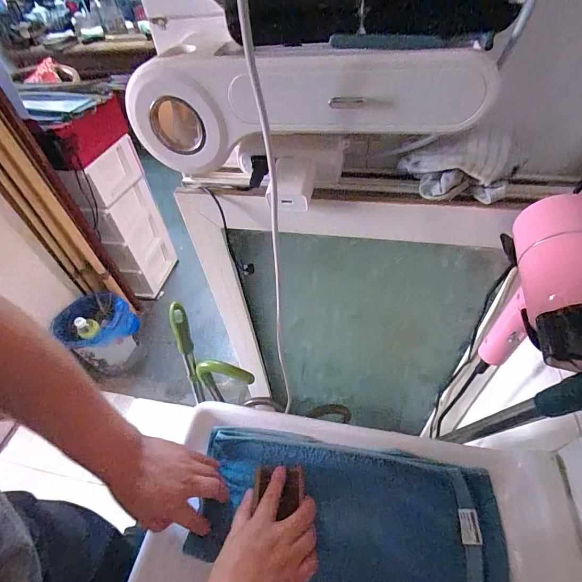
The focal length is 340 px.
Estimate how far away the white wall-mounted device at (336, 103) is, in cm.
31.8
